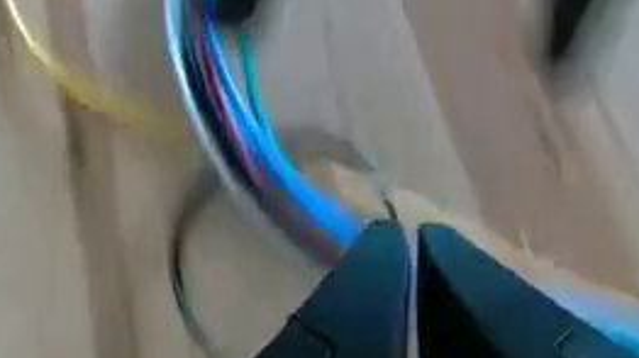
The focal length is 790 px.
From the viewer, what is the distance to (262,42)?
0.625ft

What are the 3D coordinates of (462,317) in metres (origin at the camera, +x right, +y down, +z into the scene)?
(0.014, 0.014, 0.079)

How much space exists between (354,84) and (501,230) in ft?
0.16

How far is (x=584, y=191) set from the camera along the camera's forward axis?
178mm

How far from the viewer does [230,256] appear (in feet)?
0.56

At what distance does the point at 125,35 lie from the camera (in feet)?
0.63

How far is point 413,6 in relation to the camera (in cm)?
19.6

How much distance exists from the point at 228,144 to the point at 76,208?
0.04 meters

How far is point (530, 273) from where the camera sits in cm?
17.1

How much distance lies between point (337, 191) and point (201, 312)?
0.129 ft

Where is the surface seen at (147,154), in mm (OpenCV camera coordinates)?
(-39, -6, 180)

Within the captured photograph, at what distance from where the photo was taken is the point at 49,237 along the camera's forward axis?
0.565 feet

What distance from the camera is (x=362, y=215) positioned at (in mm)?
175

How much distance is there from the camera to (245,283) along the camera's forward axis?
169mm

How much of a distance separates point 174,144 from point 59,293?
40 millimetres

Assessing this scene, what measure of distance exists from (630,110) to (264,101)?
0.285ft

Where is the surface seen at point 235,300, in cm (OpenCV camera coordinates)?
(-1.7, 2.5, 16.8)
